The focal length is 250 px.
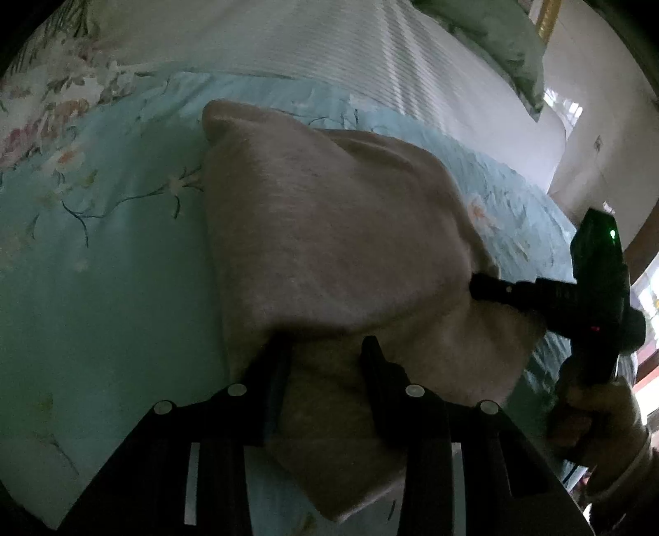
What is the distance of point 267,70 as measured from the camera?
1.132 ft

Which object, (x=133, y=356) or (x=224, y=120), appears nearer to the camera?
(x=133, y=356)

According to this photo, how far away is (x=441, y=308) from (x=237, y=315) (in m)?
0.116

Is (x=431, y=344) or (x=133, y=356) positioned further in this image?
(x=431, y=344)

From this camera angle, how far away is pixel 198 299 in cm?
13.0

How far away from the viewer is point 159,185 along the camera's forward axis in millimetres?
172

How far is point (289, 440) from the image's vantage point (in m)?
0.089

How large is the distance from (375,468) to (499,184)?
0.534 metres

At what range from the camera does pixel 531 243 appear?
314 millimetres

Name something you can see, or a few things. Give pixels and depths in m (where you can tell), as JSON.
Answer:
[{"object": "pinkish-beige garment", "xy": [330, 231], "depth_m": 0.136}, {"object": "white striped bedding", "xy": [330, 45]}]

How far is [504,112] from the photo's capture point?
0.451m

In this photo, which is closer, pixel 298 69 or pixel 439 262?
pixel 439 262

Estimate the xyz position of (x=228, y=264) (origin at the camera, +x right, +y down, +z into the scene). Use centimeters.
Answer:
(-4.6, -0.6, 11.7)

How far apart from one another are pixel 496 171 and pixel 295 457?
2.071ft

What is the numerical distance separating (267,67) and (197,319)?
463 mm

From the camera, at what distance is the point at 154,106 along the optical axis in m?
0.234

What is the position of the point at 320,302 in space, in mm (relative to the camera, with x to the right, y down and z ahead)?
(-2, 11, 112)

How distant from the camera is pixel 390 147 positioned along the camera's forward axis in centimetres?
22.9
